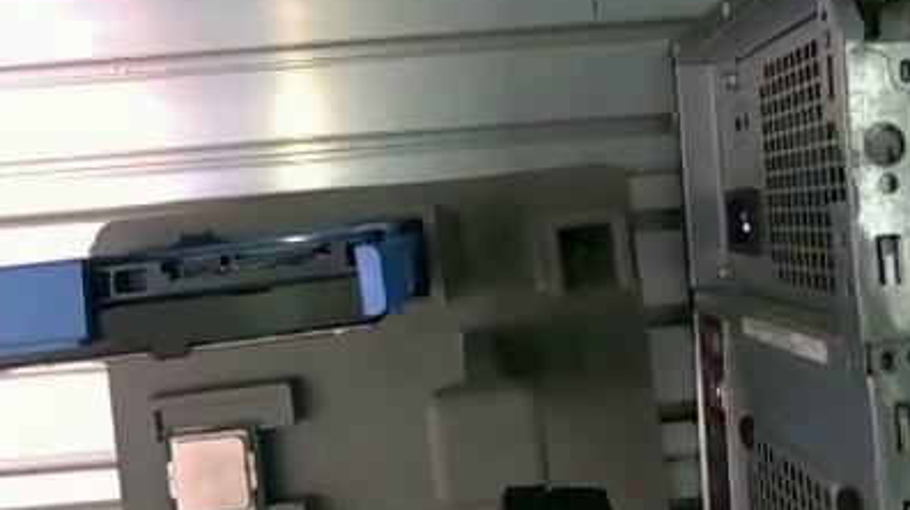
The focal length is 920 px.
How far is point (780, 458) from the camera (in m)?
0.273
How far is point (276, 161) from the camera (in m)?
0.380
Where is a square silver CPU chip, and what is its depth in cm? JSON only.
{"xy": [212, 465], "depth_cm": 35.3}
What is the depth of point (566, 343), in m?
0.373
